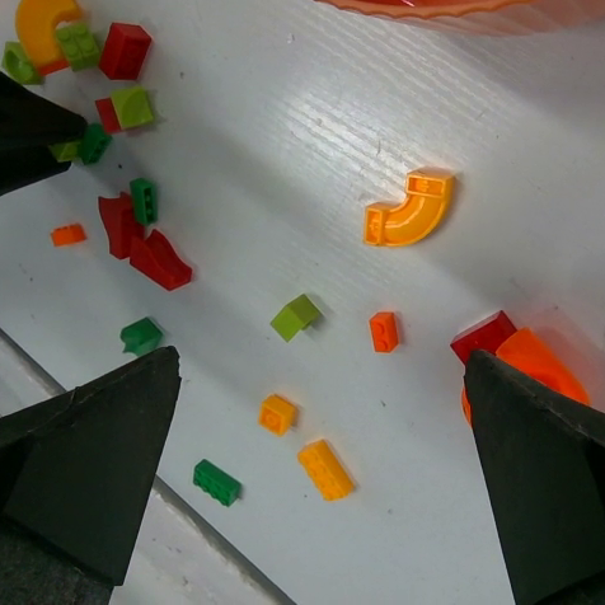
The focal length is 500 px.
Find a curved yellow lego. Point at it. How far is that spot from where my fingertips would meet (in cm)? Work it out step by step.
Where the fingertips would meet: at (319, 359), depth ≈ 14.9 cm
Curved yellow lego: at (392, 224), depth ≈ 20.2 cm
Forward = object depth - fingertip depth = 20.2 - 14.9 = 5.3 cm
Right of the fingertips ≈ 2.7 cm
Down from the fingertips ≈ -4.8 cm
Total distance = √(forward² + right² + down²) = √(5.3² + 2.7² + (-4.8)²) = 7.6 cm
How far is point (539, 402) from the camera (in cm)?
9.8
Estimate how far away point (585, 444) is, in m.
0.078
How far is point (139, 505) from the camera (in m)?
0.121
